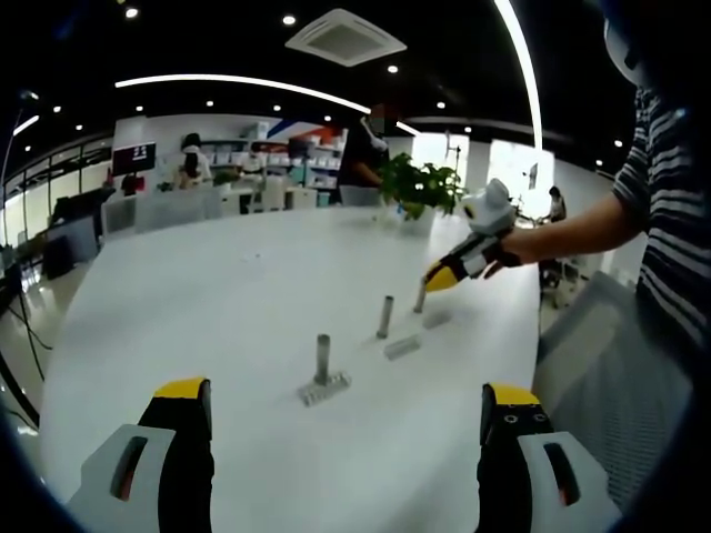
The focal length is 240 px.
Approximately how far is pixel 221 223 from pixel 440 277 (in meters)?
0.877

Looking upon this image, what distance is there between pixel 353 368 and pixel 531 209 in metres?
4.769

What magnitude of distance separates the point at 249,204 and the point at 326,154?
2863mm

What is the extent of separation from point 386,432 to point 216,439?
14.9 centimetres

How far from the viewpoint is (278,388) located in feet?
0.680

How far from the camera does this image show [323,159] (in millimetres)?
4729

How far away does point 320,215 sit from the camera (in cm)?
110.4

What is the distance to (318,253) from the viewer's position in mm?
588

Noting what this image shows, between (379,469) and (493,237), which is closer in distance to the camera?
(379,469)

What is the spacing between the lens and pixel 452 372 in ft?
0.802

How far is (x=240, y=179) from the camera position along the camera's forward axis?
9.569ft

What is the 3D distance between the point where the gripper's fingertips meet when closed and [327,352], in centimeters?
9.5

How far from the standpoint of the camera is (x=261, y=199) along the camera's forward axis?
2605 mm

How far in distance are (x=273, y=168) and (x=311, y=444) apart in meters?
5.149

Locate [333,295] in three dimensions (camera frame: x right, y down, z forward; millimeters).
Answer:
(-30, 35, 396)

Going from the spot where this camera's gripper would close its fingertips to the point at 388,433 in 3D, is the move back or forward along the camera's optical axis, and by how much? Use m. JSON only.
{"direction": "forward", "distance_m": 0.055}

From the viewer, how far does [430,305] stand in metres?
0.391

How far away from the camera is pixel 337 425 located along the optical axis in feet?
0.577

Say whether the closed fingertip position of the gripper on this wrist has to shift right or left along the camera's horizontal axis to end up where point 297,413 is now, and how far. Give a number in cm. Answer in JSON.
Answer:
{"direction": "left", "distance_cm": 5.3}

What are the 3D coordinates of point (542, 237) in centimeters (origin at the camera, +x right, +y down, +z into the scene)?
(28.8, -5.8, 26.5)

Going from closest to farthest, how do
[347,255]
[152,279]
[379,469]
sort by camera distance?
[379,469]
[152,279]
[347,255]

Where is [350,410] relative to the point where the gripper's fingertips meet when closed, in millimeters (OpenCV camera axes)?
(-5, 67, 78)

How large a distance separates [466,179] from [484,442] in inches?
210.61

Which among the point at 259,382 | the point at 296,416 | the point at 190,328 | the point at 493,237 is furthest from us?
the point at 493,237

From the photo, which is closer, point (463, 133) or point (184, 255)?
point (184, 255)

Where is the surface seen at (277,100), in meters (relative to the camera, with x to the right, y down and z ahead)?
(-1.615, -3.797, 3.883)

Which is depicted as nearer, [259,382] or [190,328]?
[259,382]
